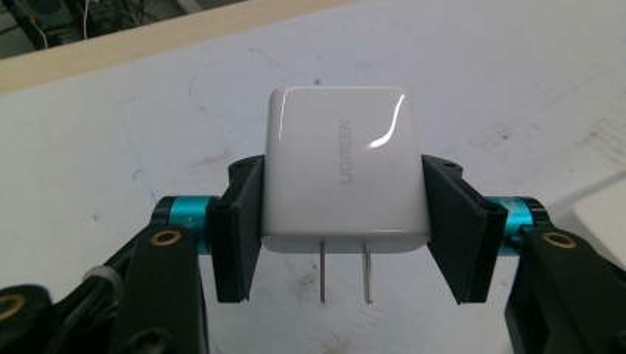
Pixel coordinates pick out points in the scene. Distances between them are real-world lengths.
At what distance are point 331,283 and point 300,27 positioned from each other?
241 millimetres

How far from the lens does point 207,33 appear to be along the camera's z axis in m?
0.292

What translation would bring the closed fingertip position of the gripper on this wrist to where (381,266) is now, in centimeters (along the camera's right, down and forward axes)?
(2.8, 4.2, 6.4)

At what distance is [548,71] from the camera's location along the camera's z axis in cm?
29.1

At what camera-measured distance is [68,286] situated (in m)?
0.161

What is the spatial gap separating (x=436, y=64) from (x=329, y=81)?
4.01 inches

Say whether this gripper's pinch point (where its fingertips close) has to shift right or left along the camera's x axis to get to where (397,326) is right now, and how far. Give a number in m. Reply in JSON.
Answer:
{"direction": "right", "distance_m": 0.033}

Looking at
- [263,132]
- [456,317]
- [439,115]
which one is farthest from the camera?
[439,115]

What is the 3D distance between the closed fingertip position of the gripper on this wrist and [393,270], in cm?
8.4

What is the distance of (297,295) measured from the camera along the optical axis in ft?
0.543

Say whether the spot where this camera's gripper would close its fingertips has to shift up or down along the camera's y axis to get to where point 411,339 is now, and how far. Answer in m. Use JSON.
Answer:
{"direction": "down", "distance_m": 0.073}

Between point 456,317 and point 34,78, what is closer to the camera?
point 456,317

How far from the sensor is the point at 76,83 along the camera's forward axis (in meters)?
0.242

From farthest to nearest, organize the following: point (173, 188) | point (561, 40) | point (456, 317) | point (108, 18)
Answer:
point (108, 18) > point (561, 40) > point (173, 188) > point (456, 317)

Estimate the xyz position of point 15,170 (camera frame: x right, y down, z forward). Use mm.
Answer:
(-184, -4, 197)

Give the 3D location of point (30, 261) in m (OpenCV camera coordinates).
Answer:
(-0.148, 0.044, 0.166)

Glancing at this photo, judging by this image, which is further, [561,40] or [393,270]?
[561,40]

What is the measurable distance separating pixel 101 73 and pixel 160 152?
101mm

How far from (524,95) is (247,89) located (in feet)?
0.758

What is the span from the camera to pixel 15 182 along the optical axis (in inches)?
7.56

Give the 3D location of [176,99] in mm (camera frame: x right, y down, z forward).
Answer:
(-103, -58, 239)

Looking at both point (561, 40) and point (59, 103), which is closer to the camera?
point (59, 103)

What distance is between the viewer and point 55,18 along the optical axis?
1.011 meters

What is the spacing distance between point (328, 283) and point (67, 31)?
1.322 metres

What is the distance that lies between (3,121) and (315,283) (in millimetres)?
237

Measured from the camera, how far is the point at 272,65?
26.9 centimetres

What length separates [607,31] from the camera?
336 millimetres
